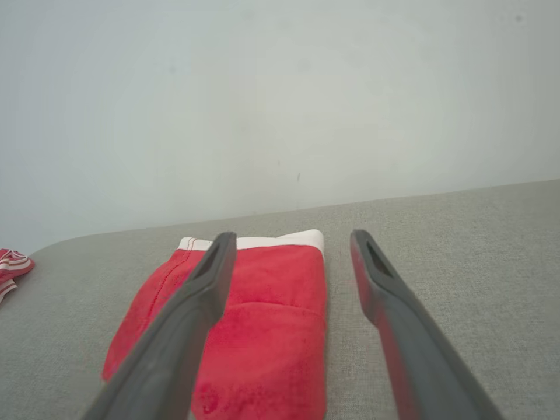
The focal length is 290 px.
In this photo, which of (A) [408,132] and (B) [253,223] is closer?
(B) [253,223]

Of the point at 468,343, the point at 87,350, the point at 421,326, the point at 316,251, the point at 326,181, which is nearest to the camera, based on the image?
the point at 421,326

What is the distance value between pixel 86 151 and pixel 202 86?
0.340m

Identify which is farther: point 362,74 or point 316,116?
point 316,116

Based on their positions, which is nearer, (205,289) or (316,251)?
(205,289)

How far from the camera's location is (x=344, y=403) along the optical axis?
0.172 metres

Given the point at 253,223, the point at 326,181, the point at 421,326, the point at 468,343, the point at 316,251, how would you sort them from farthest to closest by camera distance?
the point at 326,181 → the point at 253,223 → the point at 316,251 → the point at 468,343 → the point at 421,326

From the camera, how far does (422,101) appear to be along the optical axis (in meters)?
0.475

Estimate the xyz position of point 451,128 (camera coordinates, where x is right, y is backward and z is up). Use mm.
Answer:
(301, -481, 144)

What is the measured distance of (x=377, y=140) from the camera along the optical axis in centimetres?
52.2

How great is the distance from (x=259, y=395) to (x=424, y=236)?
0.231m

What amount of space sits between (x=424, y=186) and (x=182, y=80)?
1.651 feet

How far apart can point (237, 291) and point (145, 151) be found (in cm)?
52.8

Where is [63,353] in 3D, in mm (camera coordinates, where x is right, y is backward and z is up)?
(-217, -282, -144)

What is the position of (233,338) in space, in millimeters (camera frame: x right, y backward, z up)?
(-33, -197, -91)

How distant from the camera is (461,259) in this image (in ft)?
0.822

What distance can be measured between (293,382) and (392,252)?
6.82 inches

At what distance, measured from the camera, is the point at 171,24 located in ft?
1.719

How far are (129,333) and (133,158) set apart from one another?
530mm

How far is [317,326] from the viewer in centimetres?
19.7

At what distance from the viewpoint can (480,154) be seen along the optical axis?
48.6 centimetres

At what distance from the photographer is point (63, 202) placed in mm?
777

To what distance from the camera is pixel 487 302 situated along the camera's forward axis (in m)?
0.204
